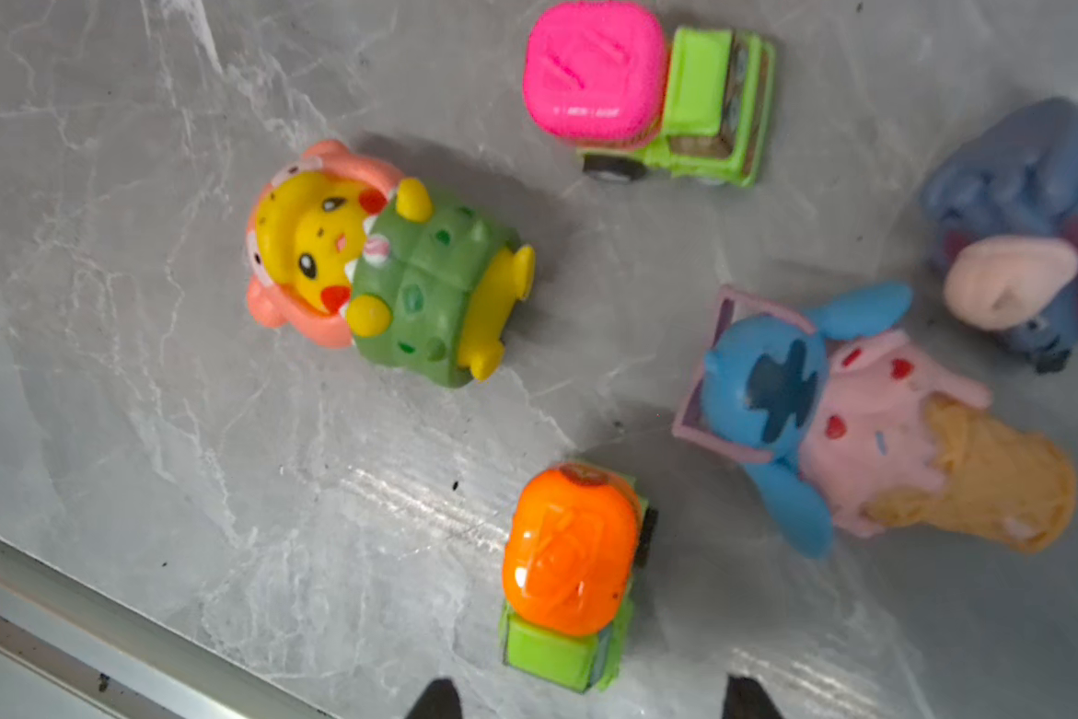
The physical length of the pink-topped green car at [646, 96] comes to roughly 5 cm.
For the pink-topped green car at [646, 96], the width is 3 cm.
From the lens, the cone is about 11 cm away.
From where the picture was taken, the grey donkey is about 12 cm away.
The orange-topped green car at [571, 577] lies at roughly 12 cm from the camera.
Straight-line distance, the aluminium rail at [14, 586] to the grey donkey at [1028, 235]: 28 cm.
